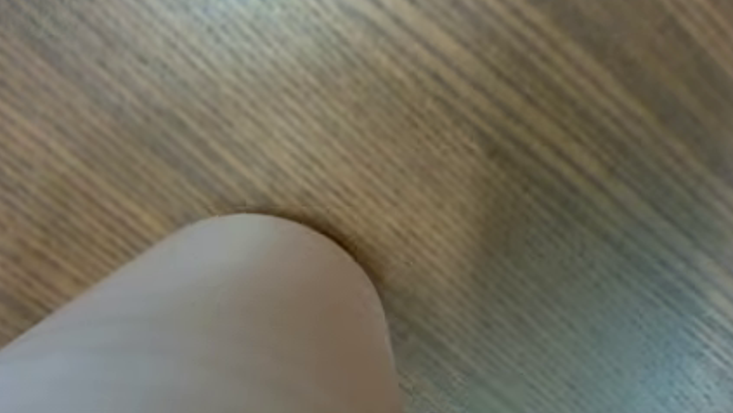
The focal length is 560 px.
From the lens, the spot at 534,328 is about 5.2 inches away.
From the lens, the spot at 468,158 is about 4.8 inches away.
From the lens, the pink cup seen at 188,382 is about 2.7 inches away.
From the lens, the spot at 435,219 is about 5.0 inches away.
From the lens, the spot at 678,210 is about 4.8 inches away.
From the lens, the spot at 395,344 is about 5.4 inches away.
